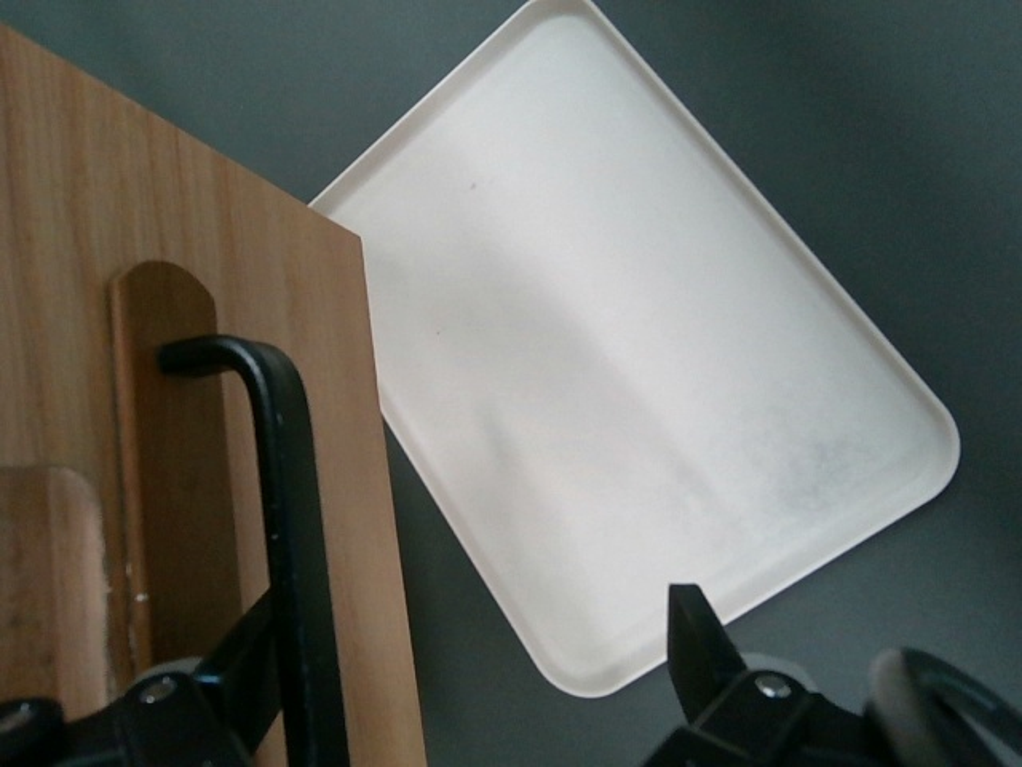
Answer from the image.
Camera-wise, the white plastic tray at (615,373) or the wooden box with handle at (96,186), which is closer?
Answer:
wooden box with handle
